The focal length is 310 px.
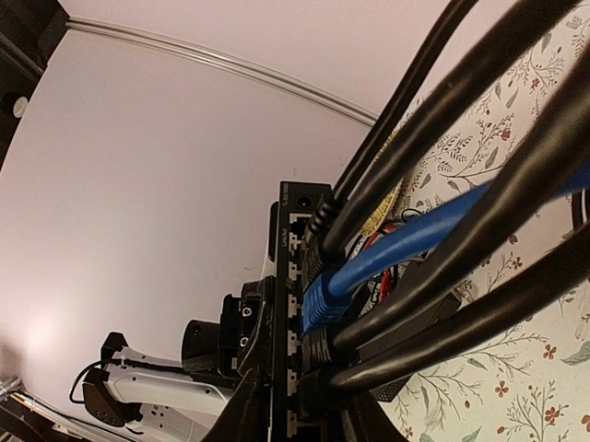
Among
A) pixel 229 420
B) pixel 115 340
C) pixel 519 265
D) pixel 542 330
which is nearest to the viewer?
pixel 229 420

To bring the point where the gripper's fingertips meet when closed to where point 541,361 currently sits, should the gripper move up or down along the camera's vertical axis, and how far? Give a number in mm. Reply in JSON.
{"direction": "down", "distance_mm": 58}

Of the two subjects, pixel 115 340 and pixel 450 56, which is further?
pixel 450 56

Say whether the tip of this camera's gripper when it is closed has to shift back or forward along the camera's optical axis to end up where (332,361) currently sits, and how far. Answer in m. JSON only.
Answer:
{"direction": "back", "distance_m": 0.020}

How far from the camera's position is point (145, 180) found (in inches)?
25.98

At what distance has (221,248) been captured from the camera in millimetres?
687

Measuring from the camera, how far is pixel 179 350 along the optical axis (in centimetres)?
65.6

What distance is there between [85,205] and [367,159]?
29.55 inches

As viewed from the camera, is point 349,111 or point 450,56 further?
point 349,111

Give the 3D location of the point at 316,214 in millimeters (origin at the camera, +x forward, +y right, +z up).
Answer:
(105, 7, 2)

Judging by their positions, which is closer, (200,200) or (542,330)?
(542,330)

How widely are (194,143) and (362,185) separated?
688 mm

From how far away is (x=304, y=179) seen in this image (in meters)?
0.728

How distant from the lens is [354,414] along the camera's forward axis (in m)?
0.063

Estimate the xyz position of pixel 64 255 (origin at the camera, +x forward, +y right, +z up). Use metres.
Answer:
(0.613, -0.562, -0.087)

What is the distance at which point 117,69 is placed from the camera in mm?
651

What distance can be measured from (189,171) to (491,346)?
0.654 meters

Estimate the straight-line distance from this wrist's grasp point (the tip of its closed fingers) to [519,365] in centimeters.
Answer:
22.0

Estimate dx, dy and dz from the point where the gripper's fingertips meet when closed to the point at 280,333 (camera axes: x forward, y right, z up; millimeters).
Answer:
(13, -7, 12)

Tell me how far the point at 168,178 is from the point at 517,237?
66.5 cm

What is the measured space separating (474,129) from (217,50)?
599 mm

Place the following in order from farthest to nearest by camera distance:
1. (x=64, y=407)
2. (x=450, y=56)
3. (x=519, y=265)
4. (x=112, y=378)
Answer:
(x=64, y=407)
(x=450, y=56)
(x=112, y=378)
(x=519, y=265)

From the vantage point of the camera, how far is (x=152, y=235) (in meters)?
0.659

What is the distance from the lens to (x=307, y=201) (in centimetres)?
14.5

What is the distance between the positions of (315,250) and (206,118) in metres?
0.682

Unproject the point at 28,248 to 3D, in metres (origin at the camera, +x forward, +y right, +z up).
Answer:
(0.592, -0.681, -0.072)

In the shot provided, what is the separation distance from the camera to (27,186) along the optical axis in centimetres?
59.6
